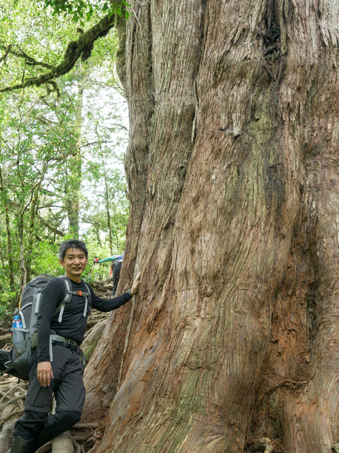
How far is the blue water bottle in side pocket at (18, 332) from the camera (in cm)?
344.3
